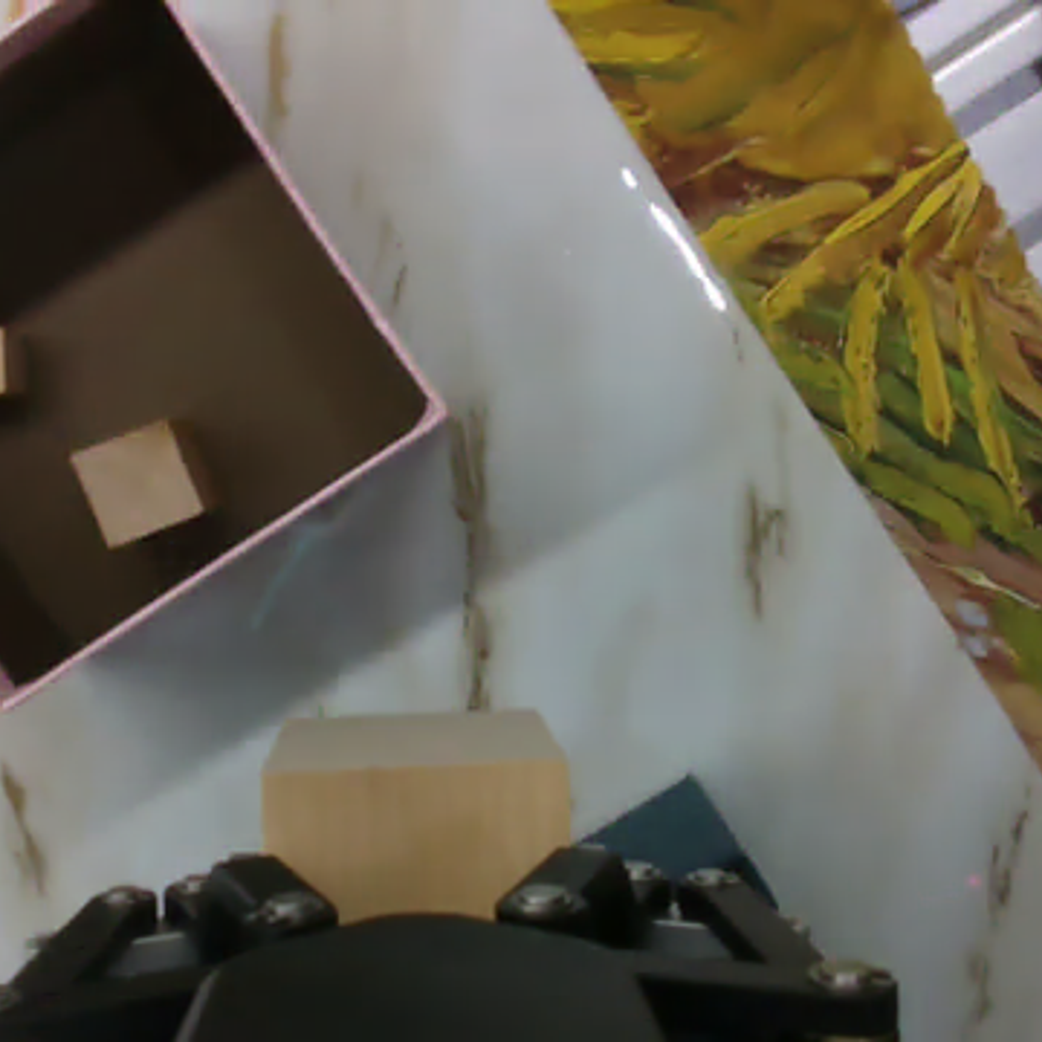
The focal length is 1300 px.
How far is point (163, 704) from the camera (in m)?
0.423
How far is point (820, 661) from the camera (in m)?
0.422
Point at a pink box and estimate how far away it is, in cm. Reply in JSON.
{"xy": [68, 206], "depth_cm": 40.5}
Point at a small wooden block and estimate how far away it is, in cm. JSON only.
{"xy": [137, 473], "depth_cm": 38.4}
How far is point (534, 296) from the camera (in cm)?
41.1
